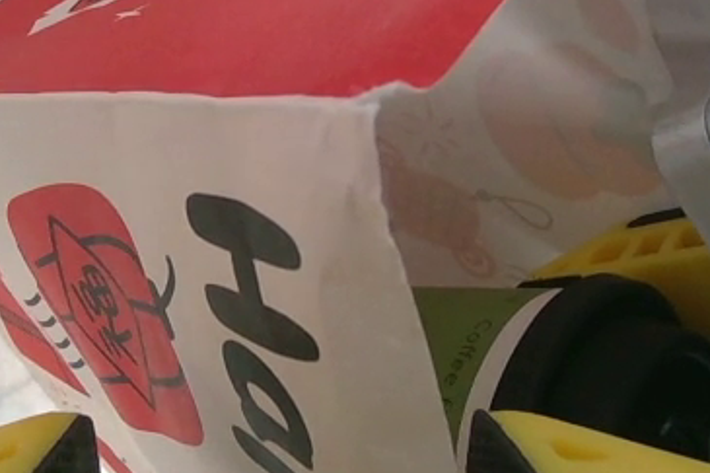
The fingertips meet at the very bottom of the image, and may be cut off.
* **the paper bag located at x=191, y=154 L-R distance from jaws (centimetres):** left by 1
